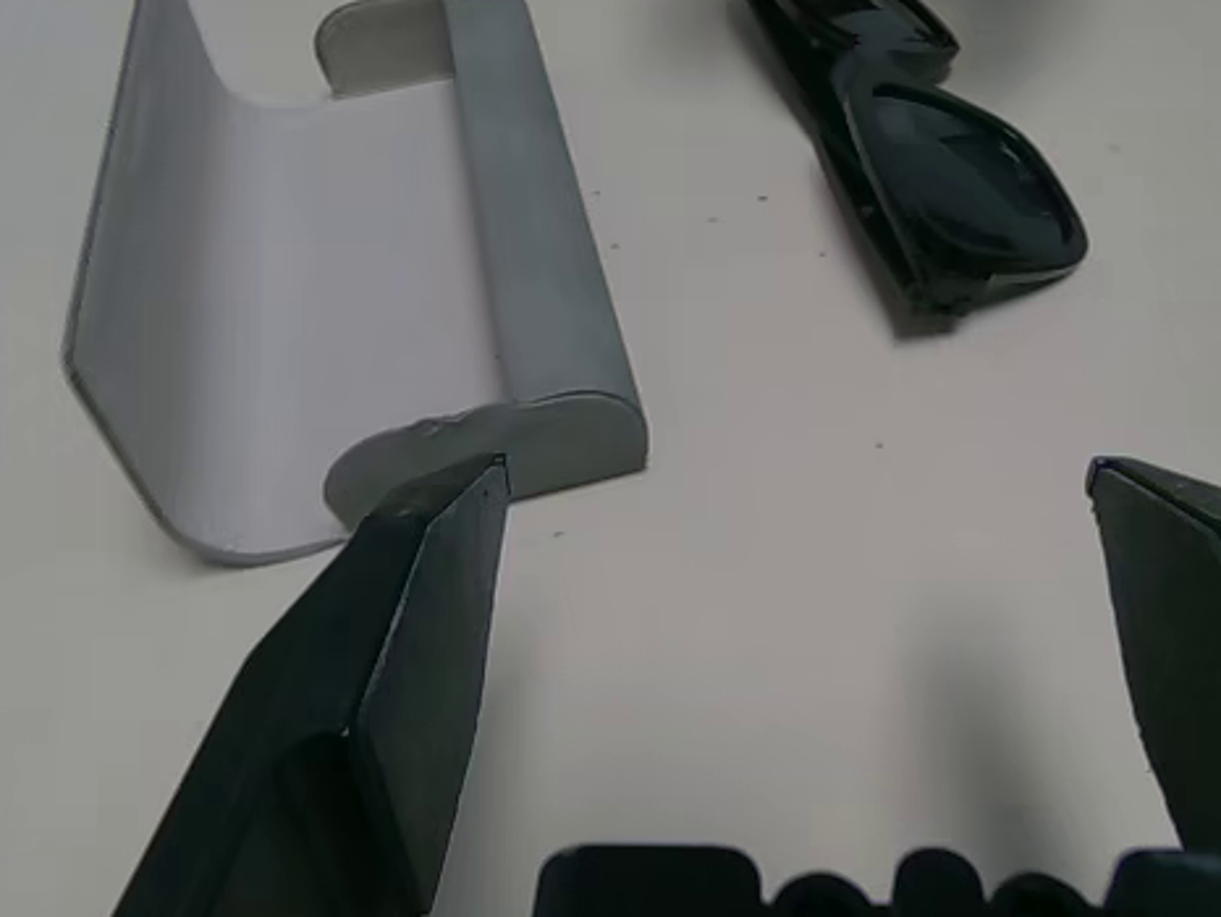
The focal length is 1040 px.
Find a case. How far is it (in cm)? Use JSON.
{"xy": [334, 271], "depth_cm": 23.4}
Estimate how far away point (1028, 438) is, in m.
0.19
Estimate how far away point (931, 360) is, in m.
0.20
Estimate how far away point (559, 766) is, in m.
0.16
